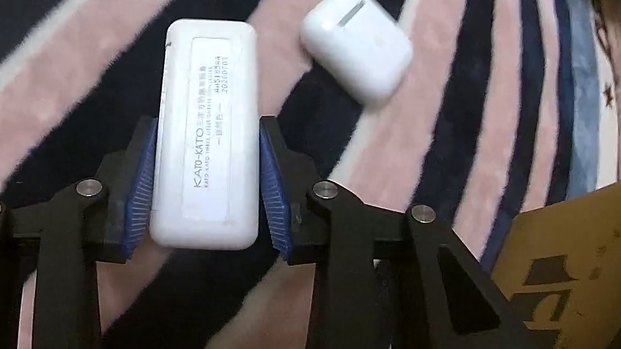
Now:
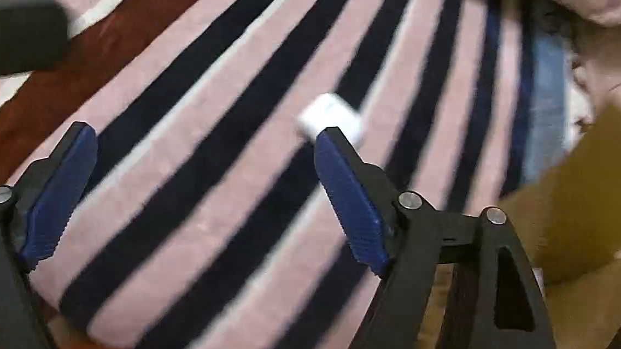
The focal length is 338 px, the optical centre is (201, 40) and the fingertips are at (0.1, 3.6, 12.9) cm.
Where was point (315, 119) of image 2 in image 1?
[334, 23]
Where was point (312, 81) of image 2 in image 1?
out of view
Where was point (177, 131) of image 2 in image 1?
[73, 39]
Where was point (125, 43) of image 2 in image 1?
out of view
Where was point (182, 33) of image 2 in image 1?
out of view
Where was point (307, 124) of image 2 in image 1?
[320, 30]
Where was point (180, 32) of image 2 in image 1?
out of view
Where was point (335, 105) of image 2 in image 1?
[366, 4]
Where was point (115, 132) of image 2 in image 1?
out of view
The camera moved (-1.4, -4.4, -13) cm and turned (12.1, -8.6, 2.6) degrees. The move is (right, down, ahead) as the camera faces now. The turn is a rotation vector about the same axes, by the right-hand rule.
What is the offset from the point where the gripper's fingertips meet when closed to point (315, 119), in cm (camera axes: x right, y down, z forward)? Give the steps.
Match in image 1: (334, 23)
Lens distortion: small
Corrected for the turn = (334, 23) rotated by (-12.1, 8.6, -2.6) degrees = (399, 89)
Shift in x = 399 - 315 = 84 px
Pixels from centre = 399 - 201 = 198 px
Depth = (focal length * move right - pixels from centre * move ahead) / shift = (338 * (-1.4) - 198 * (-13)) / 84 = (-473.2 - (-2574)) / 84 = 2100.8 / 84 = 25.0 cm
Right of the camera ≈ 9.0 cm
Down from the camera ≈ 6.2 cm
From the fingertips = (right, down, depth) - fingertips = (9.0, 6.2, 25.0) - (0.1, 3.6, 12.9) = (8.9, 2.6, 12.1) cm
Between the fingers? no
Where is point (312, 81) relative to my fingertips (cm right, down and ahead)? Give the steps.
Match in image 1: out of view, so can't triangulate
Depth ≈ 29.0 cm
Right of the camera ≈ 10.0 cm
Down from the camera ≈ 3.6 cm
From the fingertips = (right, down, depth) - fingertips = (10.0, 3.6, 29.0) - (0.1, 3.6, 12.9) = (9.9, 0.0, 16.1) cm
Between the fingers? no
